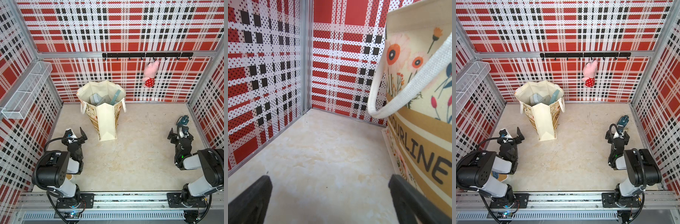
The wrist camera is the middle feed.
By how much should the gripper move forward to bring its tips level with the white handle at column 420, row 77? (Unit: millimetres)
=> around 82 millimetres
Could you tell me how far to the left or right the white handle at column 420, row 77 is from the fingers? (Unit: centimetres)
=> right: 10.3 centimetres
